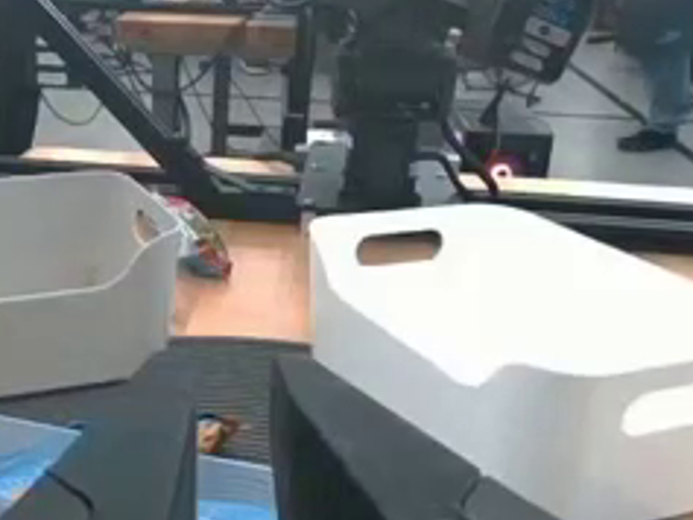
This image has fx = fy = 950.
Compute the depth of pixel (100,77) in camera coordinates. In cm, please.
72.2 centimetres
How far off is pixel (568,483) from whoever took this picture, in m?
0.392 metres
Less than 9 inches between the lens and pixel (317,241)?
no
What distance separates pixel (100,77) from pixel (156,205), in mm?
247 millimetres
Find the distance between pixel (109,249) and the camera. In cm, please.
57.8 centimetres
